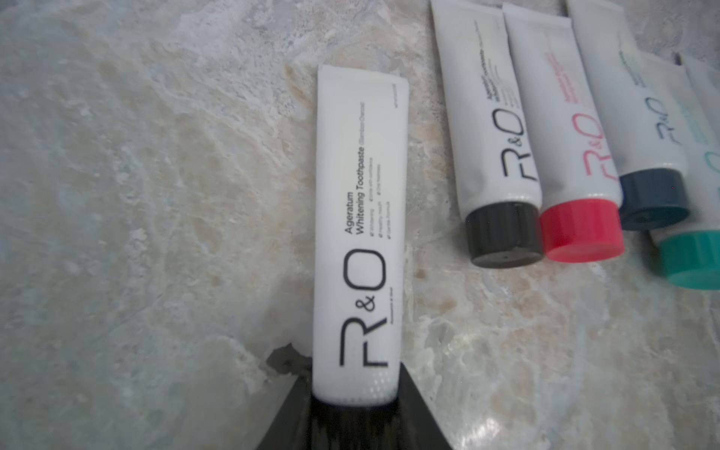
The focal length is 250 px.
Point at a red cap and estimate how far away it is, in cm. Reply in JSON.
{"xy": [581, 228], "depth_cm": 10.4}
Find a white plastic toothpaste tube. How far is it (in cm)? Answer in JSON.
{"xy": [496, 172], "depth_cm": 10.3}
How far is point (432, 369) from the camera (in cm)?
10.6
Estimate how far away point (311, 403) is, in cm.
7.6
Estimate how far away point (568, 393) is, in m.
0.112
